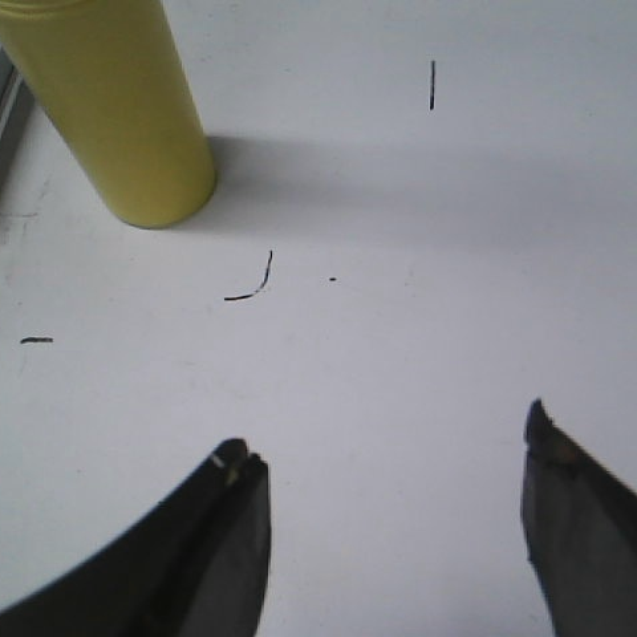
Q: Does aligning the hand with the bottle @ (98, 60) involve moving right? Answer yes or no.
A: No
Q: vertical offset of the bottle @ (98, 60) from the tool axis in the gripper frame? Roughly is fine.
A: Shift 7 centimeters up.
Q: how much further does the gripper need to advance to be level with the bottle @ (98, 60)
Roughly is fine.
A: Roughly 17 centimeters ahead of the tips.
